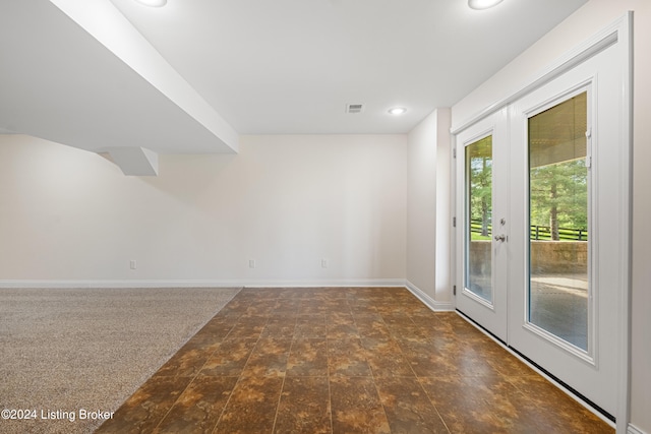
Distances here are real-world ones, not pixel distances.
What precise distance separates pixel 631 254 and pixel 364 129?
132 inches

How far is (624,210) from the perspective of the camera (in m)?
1.42

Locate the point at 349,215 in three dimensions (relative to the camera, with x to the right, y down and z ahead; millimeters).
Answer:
(388, -17, 4488)

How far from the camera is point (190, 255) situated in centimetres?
449

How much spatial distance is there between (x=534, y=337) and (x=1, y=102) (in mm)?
4922

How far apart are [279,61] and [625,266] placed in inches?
103

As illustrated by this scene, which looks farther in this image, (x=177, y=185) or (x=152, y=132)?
(x=177, y=185)

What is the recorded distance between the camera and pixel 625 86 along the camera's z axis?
142 cm

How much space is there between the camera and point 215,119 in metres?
3.44

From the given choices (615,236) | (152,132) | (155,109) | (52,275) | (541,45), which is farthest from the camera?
(52,275)

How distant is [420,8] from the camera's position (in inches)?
67.0

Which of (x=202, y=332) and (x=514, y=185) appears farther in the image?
(x=202, y=332)

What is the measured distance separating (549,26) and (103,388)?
3865 mm

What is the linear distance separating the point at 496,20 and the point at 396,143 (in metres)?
2.69

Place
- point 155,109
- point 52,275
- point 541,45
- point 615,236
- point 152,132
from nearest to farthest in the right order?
point 615,236
point 541,45
point 155,109
point 152,132
point 52,275

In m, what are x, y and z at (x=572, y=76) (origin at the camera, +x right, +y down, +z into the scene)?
(1.59, -0.90, 1.78)

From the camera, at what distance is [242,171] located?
449cm

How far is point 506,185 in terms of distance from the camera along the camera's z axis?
7.88 ft

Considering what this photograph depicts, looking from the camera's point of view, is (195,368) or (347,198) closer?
(195,368)

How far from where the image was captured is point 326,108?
3344 millimetres

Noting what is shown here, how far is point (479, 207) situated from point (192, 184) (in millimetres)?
4124

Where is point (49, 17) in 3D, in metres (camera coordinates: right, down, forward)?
(-1.40, -1.01, 1.40)

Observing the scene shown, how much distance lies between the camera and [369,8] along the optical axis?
1709mm
